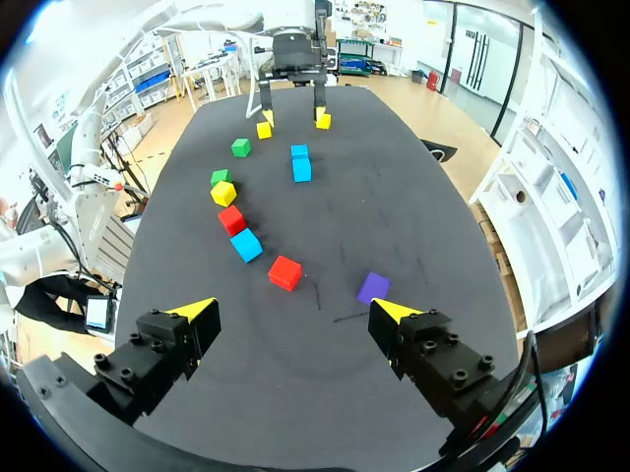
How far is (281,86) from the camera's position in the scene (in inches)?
107.35

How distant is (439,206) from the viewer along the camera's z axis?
0.33 m

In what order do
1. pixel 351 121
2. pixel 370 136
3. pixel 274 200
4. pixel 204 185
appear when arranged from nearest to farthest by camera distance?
pixel 274 200
pixel 204 185
pixel 370 136
pixel 351 121

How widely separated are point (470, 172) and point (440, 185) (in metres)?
1.84

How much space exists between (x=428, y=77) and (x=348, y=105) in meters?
4.36

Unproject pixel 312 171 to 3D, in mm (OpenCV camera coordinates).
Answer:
(21, -110, 388)

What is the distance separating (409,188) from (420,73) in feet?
15.83

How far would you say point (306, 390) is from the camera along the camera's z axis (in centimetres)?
18.9

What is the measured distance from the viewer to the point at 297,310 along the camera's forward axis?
0.814ft

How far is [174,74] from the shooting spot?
8.792 feet

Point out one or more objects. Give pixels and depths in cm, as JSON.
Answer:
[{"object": "purple cube", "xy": [373, 287], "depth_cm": 22.9}]

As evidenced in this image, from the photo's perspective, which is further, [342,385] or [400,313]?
[342,385]

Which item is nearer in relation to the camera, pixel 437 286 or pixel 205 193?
pixel 437 286

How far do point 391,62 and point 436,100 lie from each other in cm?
155.9

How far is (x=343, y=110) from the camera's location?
0.54m

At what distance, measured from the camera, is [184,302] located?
25.3 centimetres

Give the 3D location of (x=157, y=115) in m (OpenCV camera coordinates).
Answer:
(-2.660, -2.092, 2.714)

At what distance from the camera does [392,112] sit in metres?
0.55
